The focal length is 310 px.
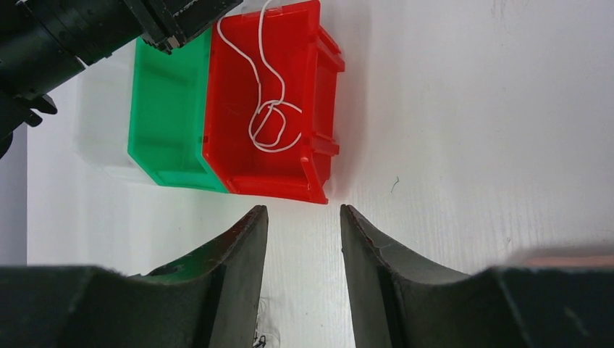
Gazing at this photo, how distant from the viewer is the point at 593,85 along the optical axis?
24.3cm

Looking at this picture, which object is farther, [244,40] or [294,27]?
[244,40]

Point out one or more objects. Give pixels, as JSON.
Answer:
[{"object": "clear bin", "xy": [101, 133]}]

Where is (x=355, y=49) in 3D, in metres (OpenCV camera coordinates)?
(0.053, -0.133, 0.332)

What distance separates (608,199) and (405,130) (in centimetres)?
16.2

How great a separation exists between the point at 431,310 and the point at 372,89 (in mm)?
300

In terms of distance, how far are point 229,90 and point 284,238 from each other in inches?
6.86

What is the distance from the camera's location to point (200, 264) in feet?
0.255

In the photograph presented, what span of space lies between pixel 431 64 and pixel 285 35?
146 mm

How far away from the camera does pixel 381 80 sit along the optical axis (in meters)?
0.318

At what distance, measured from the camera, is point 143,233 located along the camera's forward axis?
0.471 metres

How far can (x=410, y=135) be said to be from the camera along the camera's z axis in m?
0.303

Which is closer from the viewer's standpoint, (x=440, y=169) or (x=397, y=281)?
(x=397, y=281)

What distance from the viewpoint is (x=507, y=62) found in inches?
10.61

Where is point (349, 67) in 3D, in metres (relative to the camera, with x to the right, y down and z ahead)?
(0.047, -0.115, 0.334)

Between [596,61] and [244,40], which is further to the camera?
[244,40]

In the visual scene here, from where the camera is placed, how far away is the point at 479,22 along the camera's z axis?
280 millimetres

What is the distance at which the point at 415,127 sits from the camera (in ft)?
0.990
